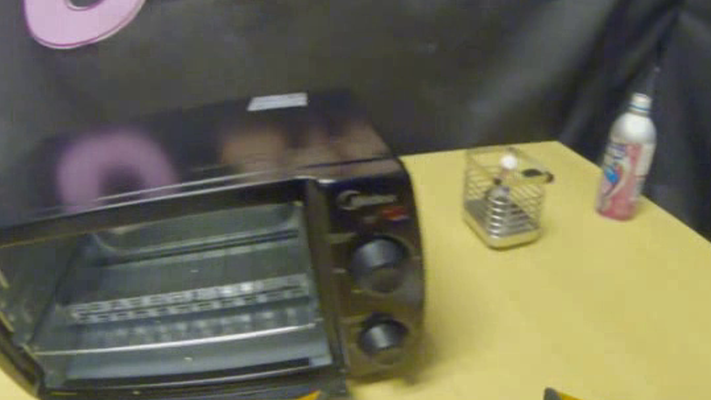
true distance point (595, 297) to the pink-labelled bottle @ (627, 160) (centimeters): 22.5
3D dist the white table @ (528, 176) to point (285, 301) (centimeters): Can't see any white table
